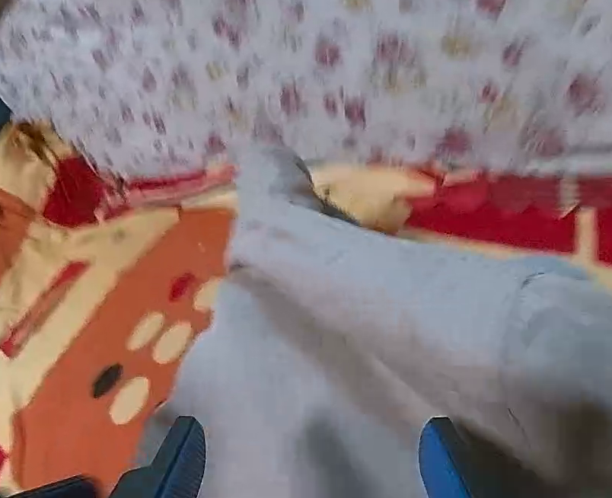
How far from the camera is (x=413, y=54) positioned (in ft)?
1.179

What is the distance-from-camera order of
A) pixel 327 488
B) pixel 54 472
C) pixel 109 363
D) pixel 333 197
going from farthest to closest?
pixel 333 197, pixel 109 363, pixel 54 472, pixel 327 488

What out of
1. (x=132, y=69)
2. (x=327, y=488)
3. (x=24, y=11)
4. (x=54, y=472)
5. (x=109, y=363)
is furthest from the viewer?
(x=24, y=11)

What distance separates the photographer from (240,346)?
187 mm

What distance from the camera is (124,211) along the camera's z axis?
0.564m

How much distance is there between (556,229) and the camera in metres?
0.298

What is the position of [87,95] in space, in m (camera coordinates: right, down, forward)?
(-0.318, -0.234, 0.616)

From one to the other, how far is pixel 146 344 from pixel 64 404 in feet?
0.291

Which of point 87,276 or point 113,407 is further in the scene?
point 87,276

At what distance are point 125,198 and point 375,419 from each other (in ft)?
1.697

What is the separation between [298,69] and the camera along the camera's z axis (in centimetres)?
42.5

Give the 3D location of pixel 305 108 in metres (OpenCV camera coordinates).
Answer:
(0.000, -0.133, 0.432)

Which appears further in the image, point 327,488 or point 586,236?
point 586,236

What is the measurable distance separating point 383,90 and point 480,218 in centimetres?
13.7

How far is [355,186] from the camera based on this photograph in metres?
0.419

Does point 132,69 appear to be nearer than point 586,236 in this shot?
No

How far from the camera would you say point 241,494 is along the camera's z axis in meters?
0.146

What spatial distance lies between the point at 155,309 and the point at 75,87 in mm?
451

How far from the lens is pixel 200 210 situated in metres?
0.499

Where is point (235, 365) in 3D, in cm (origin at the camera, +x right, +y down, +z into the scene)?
(-2.8, 4.6, 18.2)

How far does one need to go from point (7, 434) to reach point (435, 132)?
1.493ft

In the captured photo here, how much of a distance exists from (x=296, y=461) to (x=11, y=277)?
0.569 metres

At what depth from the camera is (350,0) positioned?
38.2cm
